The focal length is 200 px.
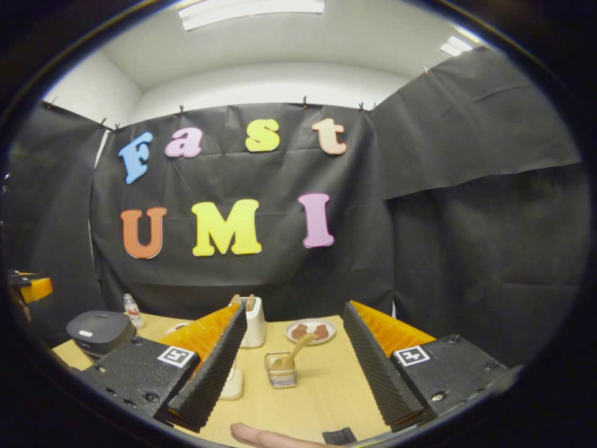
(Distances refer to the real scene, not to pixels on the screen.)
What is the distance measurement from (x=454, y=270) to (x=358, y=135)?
1043 mm

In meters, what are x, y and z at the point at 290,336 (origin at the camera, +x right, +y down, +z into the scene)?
(-0.027, 0.491, 0.658)

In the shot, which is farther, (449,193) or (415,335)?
(449,193)

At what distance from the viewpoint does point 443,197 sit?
2.337ft

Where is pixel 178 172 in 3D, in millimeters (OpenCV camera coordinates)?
(-675, -339, 958)

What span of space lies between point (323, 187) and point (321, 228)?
10.02 inches

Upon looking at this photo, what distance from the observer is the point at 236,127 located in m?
1.05

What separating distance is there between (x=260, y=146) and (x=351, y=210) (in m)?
0.67

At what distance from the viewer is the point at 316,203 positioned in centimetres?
107.2

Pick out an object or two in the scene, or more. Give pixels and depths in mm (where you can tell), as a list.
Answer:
- wooden table (323, 398)
- white container (233, 385)
- cooker (99, 331)
- holder (281, 376): 370 mm

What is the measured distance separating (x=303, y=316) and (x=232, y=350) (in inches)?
40.93

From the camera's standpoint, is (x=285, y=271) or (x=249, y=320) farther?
(x=285, y=271)

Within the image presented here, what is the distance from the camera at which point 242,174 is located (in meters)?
1.04

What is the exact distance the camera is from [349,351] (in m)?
0.54

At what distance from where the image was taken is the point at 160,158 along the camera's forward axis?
0.93 metres

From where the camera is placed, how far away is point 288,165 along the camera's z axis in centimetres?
109.4

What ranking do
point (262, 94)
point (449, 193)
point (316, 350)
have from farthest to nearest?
point (262, 94) > point (449, 193) > point (316, 350)

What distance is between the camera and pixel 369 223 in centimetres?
109.1
